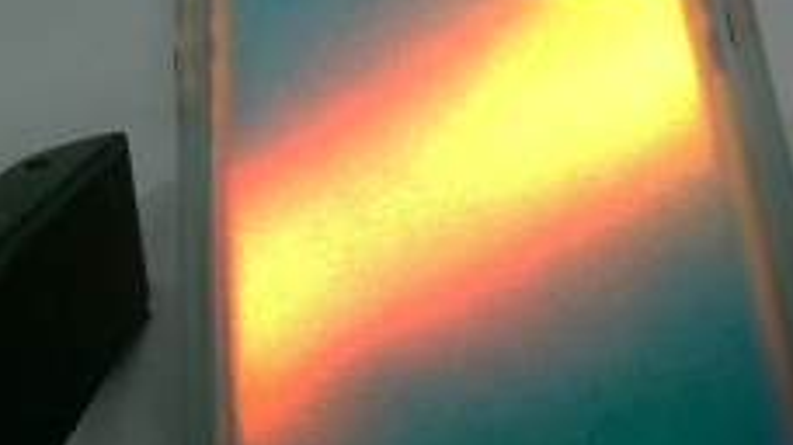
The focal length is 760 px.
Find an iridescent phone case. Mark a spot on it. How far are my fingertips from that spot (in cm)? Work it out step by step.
Where the fingertips would meet: at (491, 166), depth: about 11.2 cm
Iridescent phone case: at (471, 206), depth: about 9.9 cm
Ahead = object depth - fingertip depth = 9.9 - 11.2 = -1.3 cm
Right of the fingertips: about -0.4 cm
Down from the fingertips: about 0.5 cm
Straight-line distance = sqrt(ahead^2 + right^2 + down^2) = sqrt((-1.3)^2 + (-0.4)^2 + 0.5^2) = 1.4 cm
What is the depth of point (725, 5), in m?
0.108
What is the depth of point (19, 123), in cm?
10.4
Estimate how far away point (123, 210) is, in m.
0.080
